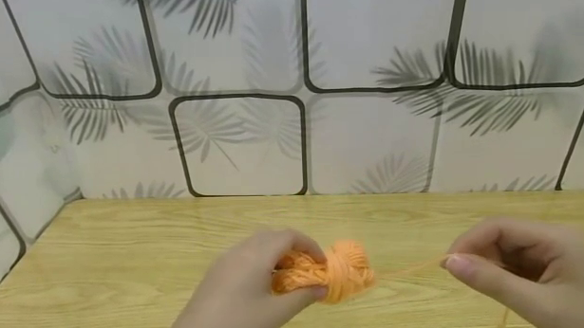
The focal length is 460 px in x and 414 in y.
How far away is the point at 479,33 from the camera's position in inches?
23.43

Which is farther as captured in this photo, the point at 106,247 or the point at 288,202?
the point at 288,202

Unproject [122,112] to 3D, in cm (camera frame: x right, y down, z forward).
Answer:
(-23.7, -7.9, 65.4)

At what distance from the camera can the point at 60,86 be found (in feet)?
2.086

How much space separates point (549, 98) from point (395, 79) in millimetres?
217

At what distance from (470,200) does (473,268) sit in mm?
494

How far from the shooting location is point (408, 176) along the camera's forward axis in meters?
0.706

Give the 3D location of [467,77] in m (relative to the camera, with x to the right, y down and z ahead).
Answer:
(0.237, -0.128, 0.623)

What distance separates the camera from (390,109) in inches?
25.78

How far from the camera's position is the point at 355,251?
36.3 cm

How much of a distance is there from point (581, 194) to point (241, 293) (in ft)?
2.046

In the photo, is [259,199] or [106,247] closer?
[106,247]

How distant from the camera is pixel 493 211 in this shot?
677 mm

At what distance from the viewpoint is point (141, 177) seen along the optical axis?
0.727 m

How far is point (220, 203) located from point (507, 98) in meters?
0.459

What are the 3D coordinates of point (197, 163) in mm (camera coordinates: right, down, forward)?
(-147, 0, 714)

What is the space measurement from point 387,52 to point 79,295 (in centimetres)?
52.1

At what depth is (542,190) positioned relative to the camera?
2.339 feet

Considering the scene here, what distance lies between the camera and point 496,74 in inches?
24.31

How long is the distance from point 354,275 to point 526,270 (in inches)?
4.86
